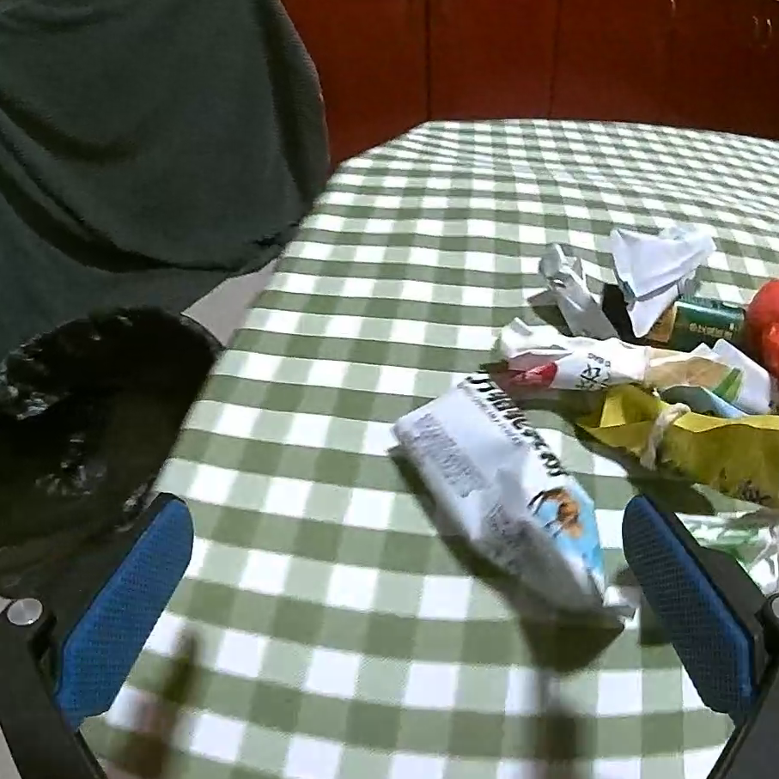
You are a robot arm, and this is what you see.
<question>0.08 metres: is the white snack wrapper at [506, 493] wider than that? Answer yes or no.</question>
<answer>no</answer>
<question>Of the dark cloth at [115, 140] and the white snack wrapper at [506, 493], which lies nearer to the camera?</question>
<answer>white snack wrapper</answer>
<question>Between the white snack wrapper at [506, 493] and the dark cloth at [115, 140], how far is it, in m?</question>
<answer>1.288</answer>
